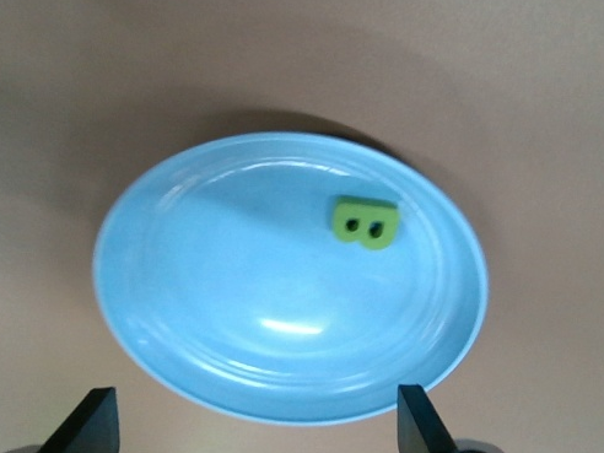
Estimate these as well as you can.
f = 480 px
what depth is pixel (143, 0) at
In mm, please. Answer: 184 mm
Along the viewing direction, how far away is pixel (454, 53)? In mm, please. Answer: 193 mm
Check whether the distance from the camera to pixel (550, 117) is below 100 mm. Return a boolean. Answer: false
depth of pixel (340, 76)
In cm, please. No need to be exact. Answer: 20 cm
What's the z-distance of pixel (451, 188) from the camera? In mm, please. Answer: 228 mm
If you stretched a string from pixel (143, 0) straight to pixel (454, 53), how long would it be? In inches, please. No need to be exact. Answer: 5 in
